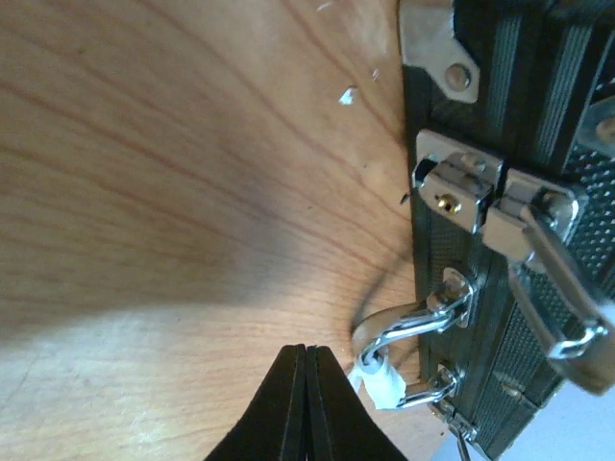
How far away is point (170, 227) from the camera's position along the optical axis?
0.07 metres

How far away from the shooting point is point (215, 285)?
0.09m

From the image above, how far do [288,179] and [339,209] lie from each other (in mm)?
24

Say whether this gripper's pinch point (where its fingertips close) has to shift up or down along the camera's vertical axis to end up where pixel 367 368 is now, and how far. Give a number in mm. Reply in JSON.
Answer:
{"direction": "down", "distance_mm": 21}

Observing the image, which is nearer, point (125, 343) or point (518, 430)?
point (125, 343)

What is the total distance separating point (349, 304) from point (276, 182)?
0.228ft

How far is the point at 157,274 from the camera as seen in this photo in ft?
0.25

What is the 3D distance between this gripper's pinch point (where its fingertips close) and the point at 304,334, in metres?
0.03

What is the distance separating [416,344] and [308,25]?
19.0 centimetres

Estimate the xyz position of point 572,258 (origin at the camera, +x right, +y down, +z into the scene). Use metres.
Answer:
(0.052, 0.005, 0.072)

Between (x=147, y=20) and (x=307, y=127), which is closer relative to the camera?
(x=147, y=20)

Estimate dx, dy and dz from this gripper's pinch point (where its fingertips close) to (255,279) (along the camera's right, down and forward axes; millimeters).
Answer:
(-13, -22, 2)

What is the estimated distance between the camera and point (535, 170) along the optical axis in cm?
7.7

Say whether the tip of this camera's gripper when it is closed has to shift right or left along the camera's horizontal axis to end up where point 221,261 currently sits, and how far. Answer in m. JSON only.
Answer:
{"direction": "left", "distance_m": 0.020}

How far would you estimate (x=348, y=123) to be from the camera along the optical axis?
3.55 inches

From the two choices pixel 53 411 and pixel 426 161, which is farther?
pixel 426 161

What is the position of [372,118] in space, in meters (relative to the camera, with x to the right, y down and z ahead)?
(0.017, -0.029, 0.095)

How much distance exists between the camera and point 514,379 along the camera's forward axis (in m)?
0.15

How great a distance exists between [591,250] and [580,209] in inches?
0.48

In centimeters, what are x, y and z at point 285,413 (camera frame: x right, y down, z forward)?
(-0.3, 3.0, 6.2)

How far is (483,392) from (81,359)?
176mm

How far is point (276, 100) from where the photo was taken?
2.92 inches

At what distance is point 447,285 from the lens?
5.25 inches

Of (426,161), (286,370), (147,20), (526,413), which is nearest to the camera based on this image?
(147,20)

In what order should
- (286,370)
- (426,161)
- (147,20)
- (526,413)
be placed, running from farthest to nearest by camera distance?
(526,413), (426,161), (286,370), (147,20)

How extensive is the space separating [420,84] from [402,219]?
5.2 cm

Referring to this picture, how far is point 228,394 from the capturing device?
11.7 centimetres
